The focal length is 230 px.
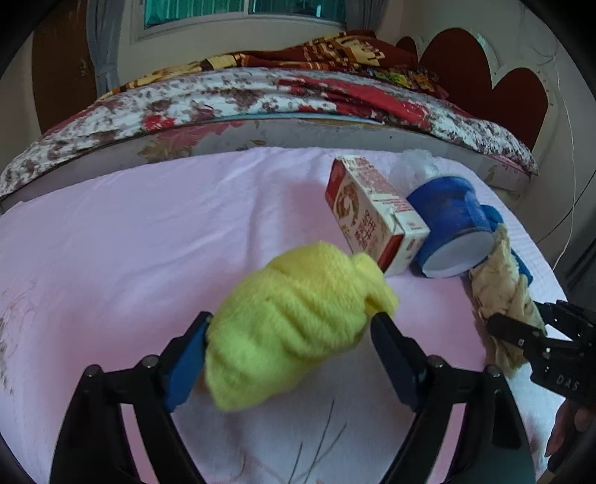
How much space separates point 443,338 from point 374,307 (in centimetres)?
8.1

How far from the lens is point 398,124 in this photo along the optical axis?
1.184 feet

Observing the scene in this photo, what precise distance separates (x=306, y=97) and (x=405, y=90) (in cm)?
85.8

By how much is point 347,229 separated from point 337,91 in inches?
11.20

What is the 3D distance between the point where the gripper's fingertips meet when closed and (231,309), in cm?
4.3

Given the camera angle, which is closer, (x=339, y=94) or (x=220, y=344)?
(x=220, y=344)

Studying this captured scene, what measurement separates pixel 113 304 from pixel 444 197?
26.1 centimetres

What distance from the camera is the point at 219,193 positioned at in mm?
225

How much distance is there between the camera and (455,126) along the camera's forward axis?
383mm

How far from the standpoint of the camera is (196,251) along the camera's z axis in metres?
0.174

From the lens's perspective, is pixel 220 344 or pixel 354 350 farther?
pixel 354 350

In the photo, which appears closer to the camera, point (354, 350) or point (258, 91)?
point (354, 350)

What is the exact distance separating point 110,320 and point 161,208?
12.7 cm

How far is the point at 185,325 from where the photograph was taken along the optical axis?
133 millimetres

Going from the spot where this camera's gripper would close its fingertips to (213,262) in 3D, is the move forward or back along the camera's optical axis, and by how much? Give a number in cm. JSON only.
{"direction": "forward", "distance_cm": 3.8}

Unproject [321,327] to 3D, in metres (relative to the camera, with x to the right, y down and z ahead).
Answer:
(0.013, 0.032, 0.096)

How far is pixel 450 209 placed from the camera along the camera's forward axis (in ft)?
0.428

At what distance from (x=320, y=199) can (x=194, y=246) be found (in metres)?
0.131

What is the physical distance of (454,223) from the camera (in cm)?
12.6

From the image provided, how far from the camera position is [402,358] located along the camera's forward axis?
0.076 meters

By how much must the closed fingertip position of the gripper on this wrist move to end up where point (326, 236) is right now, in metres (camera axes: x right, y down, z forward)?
(0.030, -0.050, 0.064)

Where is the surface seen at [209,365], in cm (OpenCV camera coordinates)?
(-3.7, 5.0, 9.0)

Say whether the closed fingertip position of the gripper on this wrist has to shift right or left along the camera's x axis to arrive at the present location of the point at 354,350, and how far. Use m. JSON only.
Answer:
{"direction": "right", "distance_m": 0.040}

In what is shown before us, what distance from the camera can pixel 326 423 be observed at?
101mm

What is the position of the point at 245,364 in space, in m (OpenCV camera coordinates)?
(-0.020, 0.047, 0.088)

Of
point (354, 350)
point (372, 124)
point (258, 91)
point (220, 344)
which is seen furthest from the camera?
point (372, 124)

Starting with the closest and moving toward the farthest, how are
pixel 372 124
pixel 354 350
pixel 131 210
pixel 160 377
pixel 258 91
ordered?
1. pixel 160 377
2. pixel 354 350
3. pixel 131 210
4. pixel 258 91
5. pixel 372 124
